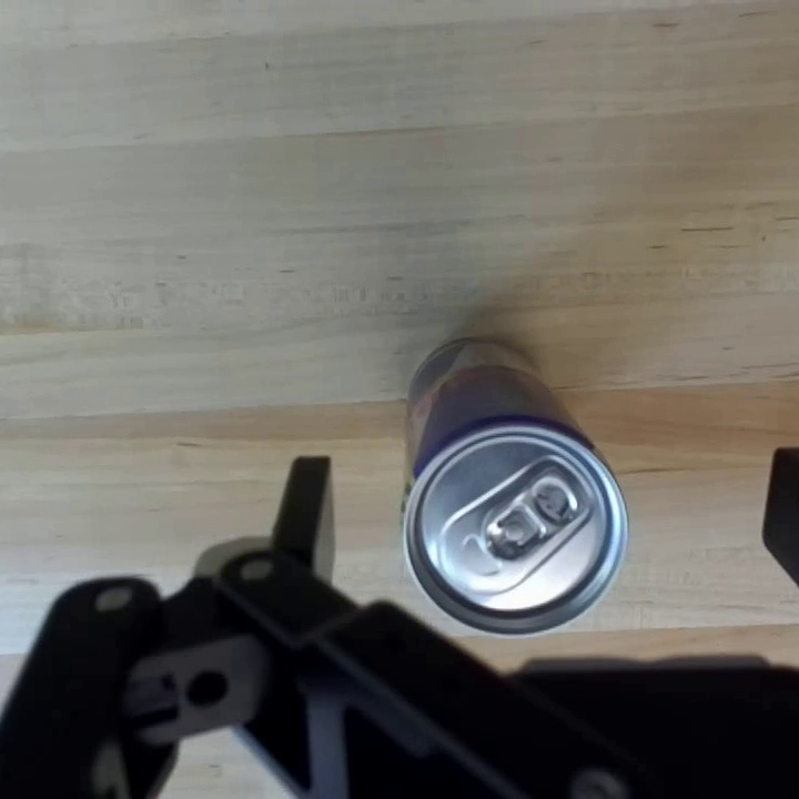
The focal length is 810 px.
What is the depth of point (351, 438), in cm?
32.1
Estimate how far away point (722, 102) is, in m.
0.291
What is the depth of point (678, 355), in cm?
31.1
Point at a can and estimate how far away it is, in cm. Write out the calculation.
Pixel: (515, 506)
Edges: (406, 487), (618, 487)
Apparent span = 618 − 406 = 212 px
Actual span ≈ 4.8 cm
Depth = focal length × actual span / apparent span = 810 × 4.8 / 212 = 18.3 cm
